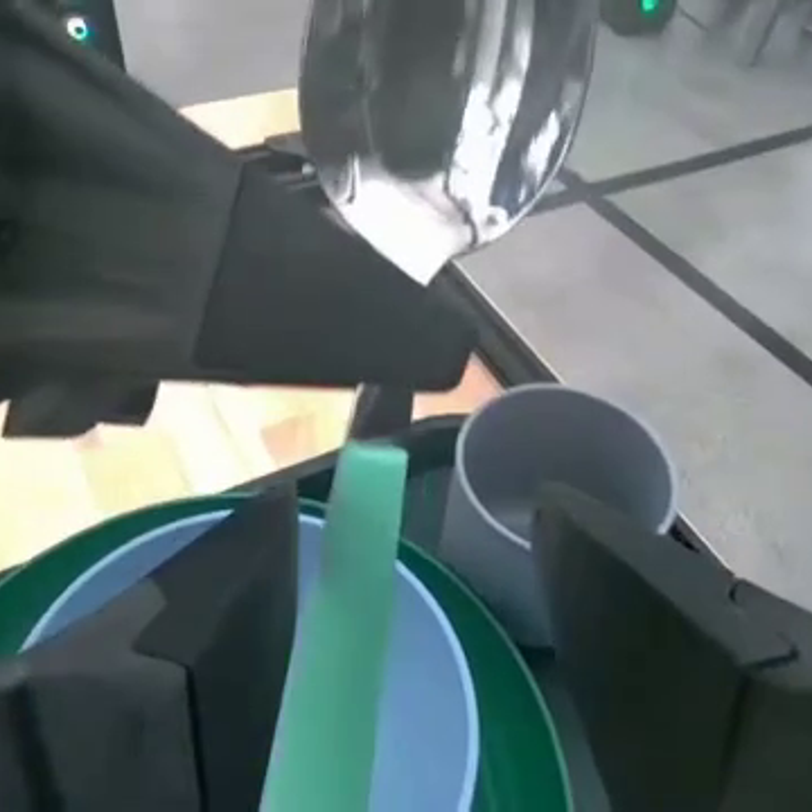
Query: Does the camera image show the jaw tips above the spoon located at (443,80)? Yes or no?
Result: No
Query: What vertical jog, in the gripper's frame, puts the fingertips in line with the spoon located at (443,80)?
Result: 6.2 centimetres up
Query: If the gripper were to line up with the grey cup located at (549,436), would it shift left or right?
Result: Right
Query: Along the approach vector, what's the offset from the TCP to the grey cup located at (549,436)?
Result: 19.8 centimetres
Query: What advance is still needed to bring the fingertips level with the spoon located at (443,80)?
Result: 2.0 centimetres
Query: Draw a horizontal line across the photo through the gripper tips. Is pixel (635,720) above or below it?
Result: Below
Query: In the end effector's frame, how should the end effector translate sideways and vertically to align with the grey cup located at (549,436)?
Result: 7.2 centimetres to the right; 6.9 centimetres down
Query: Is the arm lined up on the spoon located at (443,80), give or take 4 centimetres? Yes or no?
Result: No
